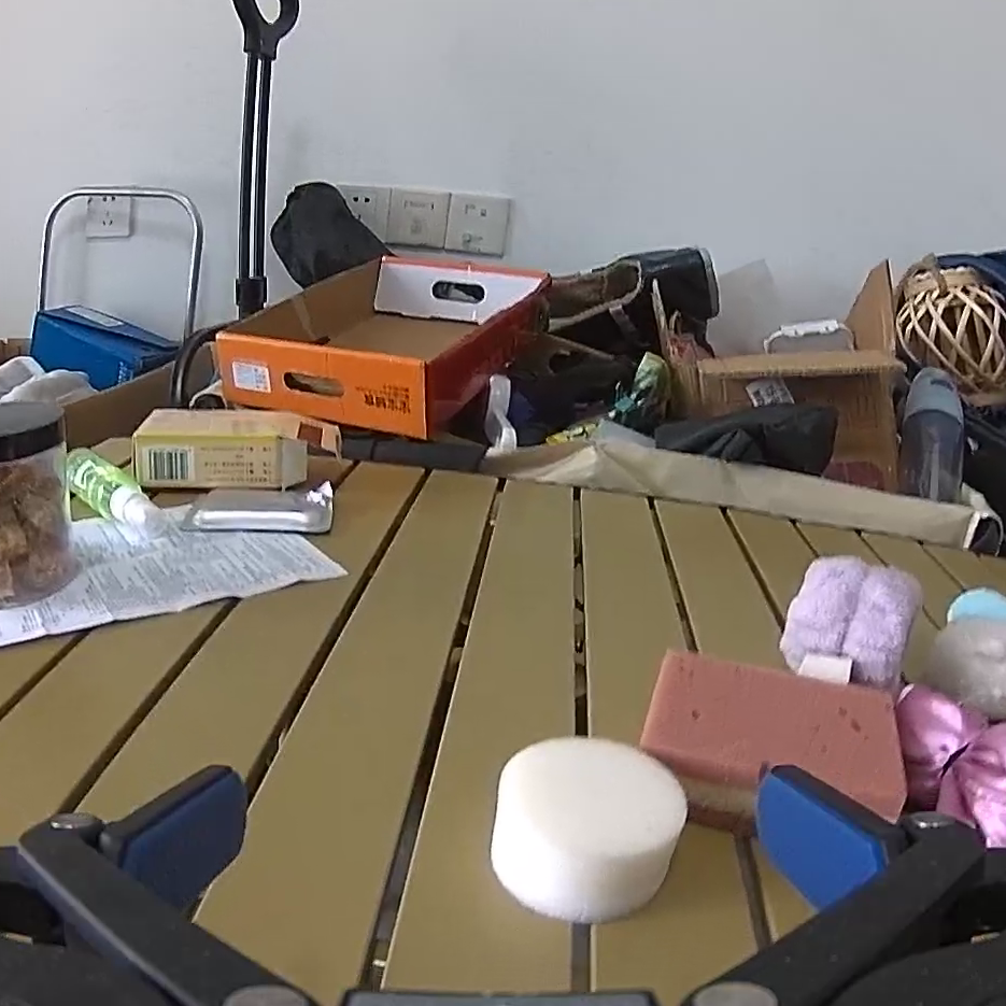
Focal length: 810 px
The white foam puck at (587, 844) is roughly 0.057 m across.
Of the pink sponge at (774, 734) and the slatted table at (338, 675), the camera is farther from the slatted table.
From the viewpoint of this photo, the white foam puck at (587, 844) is 0.225 m away.
